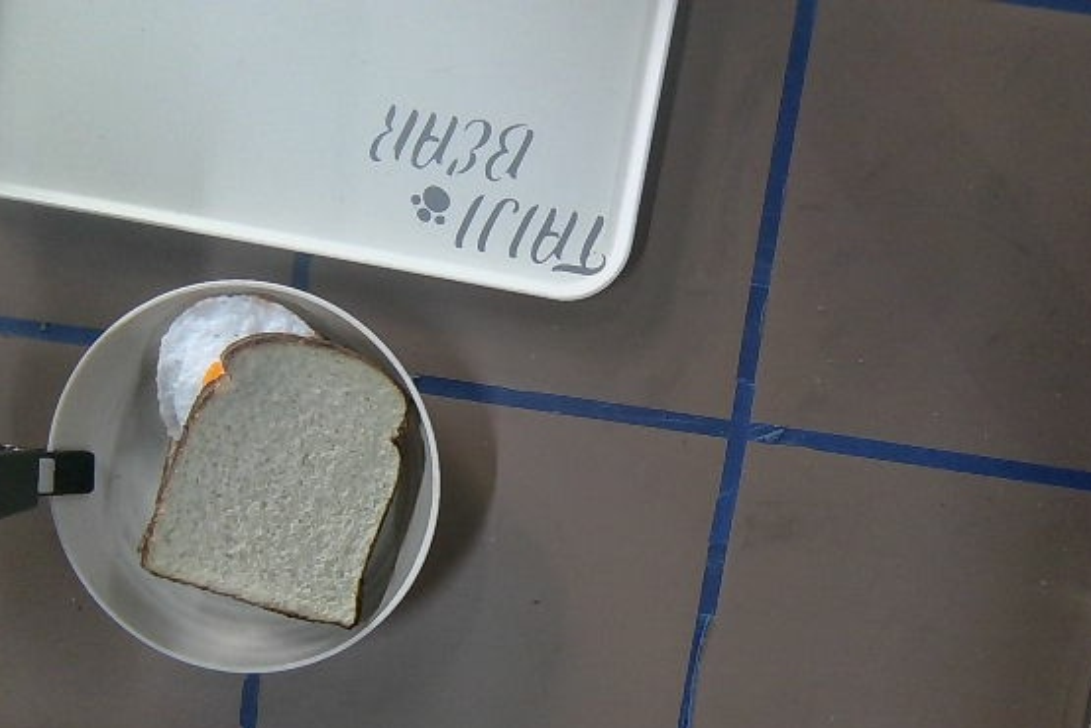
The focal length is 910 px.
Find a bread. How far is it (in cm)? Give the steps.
Position in the image: (282, 467)
Edge pixels: (244, 599), (322, 341)
Size in pixels = √((322 - 244)² + (599 - 341)²) = 270 px
True size ≈ 13.8 cm
Depth = focal length · true size / size in pixels = 910 · 13.8 / 270 = 46.5 cm
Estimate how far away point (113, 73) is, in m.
0.485
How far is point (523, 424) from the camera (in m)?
0.493
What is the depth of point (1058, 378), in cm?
47.6
